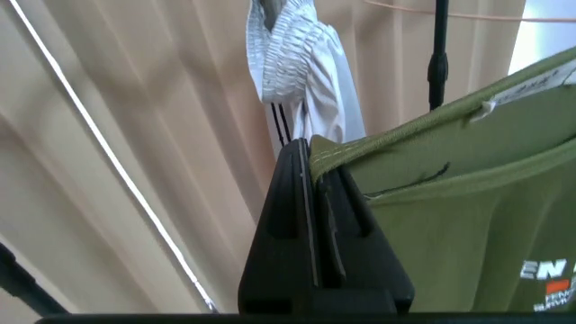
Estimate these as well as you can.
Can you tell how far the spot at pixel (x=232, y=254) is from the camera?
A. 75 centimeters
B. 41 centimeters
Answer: A
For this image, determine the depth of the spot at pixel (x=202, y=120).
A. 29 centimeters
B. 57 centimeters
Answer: B
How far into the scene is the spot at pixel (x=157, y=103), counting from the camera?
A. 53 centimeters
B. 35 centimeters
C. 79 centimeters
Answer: A
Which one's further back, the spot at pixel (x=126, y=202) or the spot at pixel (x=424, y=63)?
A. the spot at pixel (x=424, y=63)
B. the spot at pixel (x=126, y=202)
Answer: A
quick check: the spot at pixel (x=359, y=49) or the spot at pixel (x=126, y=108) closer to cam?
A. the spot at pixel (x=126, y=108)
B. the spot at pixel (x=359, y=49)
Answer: A
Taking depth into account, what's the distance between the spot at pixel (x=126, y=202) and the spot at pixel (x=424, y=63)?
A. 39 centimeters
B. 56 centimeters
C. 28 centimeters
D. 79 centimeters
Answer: D
